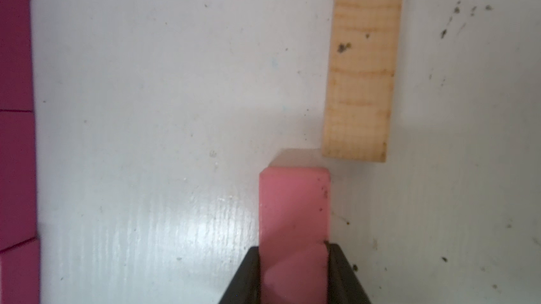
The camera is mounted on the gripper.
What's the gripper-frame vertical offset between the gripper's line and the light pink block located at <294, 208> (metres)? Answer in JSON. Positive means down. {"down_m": -0.027}
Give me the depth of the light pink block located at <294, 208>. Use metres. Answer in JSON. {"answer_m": 0.084}
